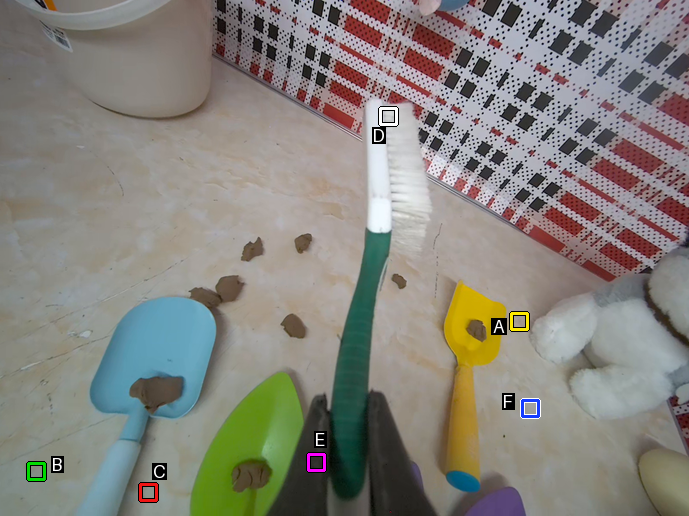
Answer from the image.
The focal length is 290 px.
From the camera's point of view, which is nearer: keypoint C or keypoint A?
keypoint C
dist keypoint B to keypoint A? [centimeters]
47.4
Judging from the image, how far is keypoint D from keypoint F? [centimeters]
32.7
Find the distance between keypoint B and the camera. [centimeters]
17.9
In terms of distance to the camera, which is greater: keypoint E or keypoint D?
keypoint D
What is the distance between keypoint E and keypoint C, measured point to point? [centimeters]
19.5
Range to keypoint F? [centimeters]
31.4
